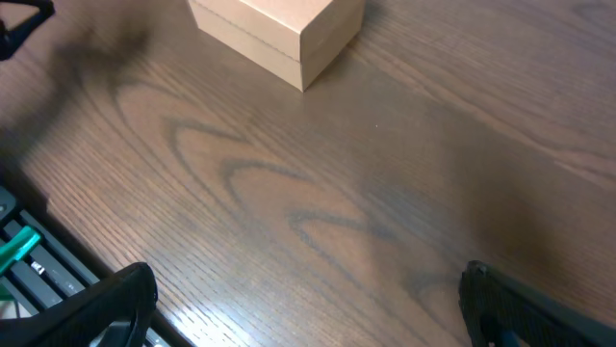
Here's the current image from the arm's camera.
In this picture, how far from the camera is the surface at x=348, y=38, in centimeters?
Looks like 41.9 cm.
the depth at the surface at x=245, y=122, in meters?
It's 0.385 m away.
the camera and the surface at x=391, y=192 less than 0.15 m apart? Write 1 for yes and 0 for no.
0
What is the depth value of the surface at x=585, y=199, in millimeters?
The camera is 340 mm from the surface at x=585, y=199.
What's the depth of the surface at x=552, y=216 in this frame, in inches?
13.1 in, roughly.
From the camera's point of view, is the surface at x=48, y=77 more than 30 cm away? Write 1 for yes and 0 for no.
1
